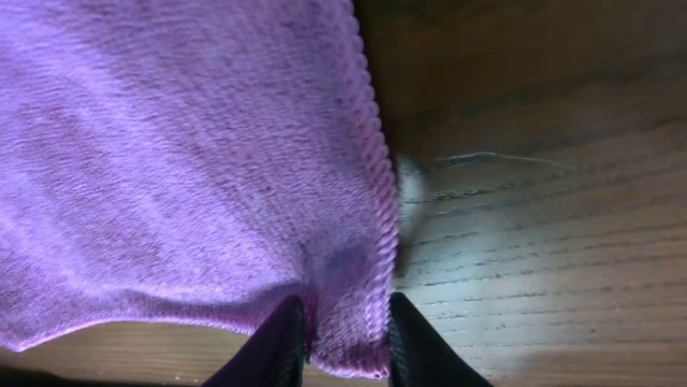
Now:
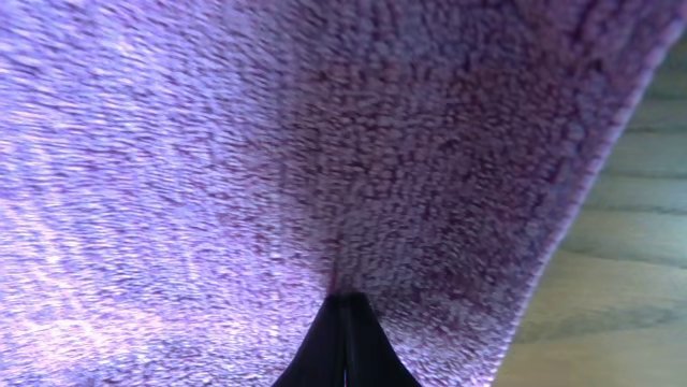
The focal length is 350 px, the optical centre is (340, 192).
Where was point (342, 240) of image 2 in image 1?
moved
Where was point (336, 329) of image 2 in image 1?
on the gripper
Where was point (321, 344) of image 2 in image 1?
on the gripper
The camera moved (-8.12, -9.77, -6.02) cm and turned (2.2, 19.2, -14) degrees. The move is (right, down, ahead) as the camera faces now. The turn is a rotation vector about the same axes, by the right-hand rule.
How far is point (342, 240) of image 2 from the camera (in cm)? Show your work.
In image 1: it moved, so can't triangulate
Depth by eye: about 8.2 cm
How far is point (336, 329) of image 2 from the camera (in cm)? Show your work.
In image 1: it moves with the camera, so can't triangulate
Depth by eye: about 7.3 cm
